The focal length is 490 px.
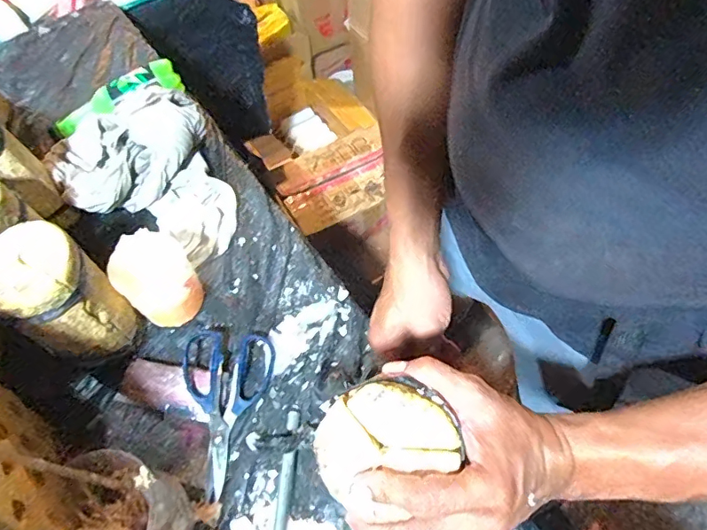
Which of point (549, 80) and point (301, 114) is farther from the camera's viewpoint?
point (301, 114)

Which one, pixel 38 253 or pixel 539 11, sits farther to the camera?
pixel 38 253

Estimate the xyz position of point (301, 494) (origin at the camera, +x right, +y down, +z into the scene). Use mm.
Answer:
(-49, 216, 462)

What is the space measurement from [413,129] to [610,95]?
20.4 centimetres

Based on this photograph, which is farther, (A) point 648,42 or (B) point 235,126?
(B) point 235,126

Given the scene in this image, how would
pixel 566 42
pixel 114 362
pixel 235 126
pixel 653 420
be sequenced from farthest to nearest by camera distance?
pixel 235 126
pixel 114 362
pixel 653 420
pixel 566 42

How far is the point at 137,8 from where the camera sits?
0.875 metres

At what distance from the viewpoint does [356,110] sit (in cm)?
152.6

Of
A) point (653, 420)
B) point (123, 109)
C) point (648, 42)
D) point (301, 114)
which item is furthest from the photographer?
point (301, 114)

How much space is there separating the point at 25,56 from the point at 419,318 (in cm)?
78.1

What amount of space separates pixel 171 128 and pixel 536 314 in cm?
48.0

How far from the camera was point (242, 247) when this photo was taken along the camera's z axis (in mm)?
596

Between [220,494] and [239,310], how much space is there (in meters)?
0.190

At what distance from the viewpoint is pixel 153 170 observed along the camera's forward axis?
23.52 inches

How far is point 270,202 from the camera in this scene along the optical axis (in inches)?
24.61

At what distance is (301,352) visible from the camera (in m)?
0.528

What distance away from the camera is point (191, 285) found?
0.514 metres

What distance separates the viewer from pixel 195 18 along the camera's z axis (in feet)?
3.099

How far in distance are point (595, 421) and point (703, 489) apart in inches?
2.52

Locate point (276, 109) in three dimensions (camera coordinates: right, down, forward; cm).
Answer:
(-24.5, -49.1, 155.3)

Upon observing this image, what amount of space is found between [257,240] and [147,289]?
150mm

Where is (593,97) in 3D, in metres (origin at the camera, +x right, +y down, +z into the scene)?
(0.113, -0.079, 0.235)

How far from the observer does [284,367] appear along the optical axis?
0.519 meters
